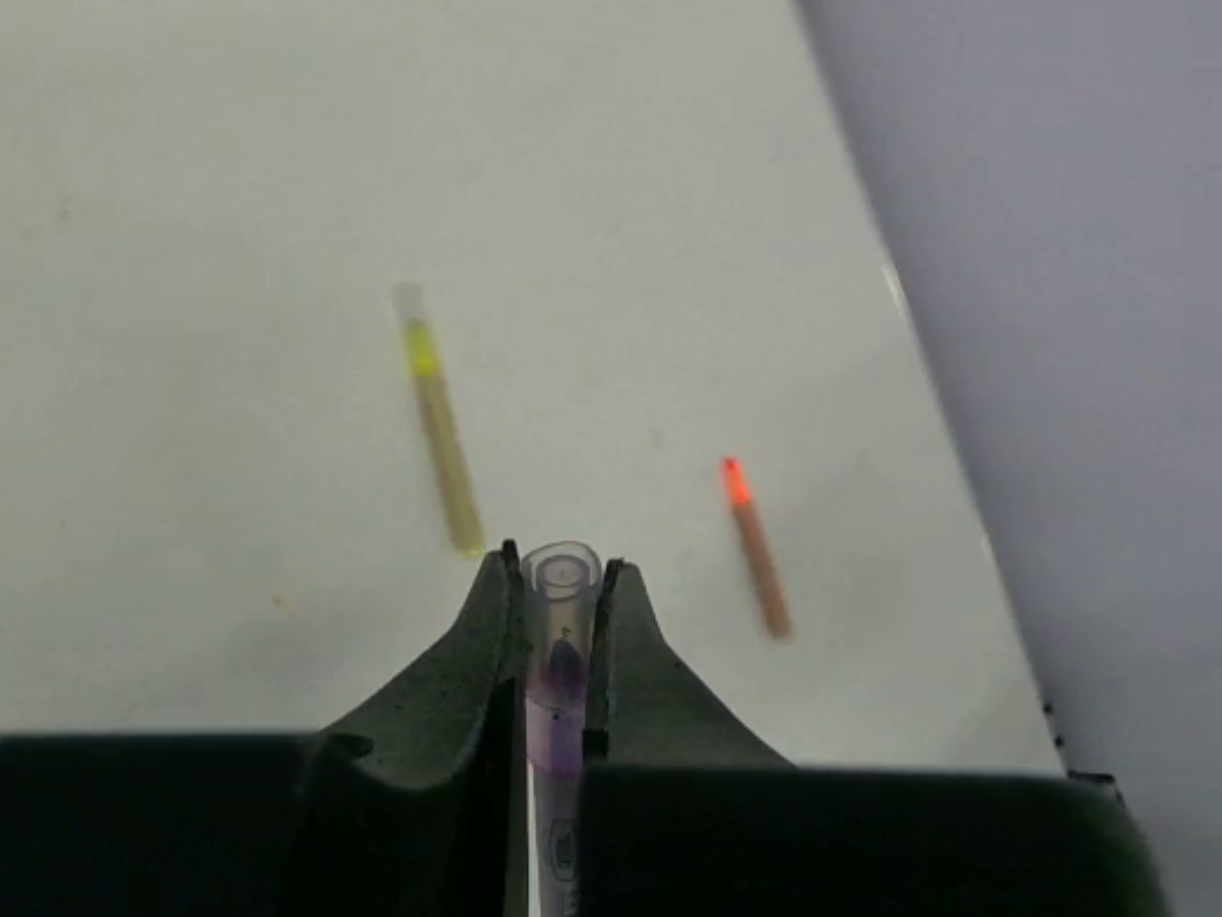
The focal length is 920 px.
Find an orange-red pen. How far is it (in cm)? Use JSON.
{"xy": [750, 532], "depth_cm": 50.7}
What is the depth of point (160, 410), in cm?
32.0
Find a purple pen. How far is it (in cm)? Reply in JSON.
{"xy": [562, 574], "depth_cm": 13.4}
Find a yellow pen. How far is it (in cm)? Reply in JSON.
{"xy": [433, 393], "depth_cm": 39.4}
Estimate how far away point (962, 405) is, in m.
0.73
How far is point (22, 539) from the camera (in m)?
0.28
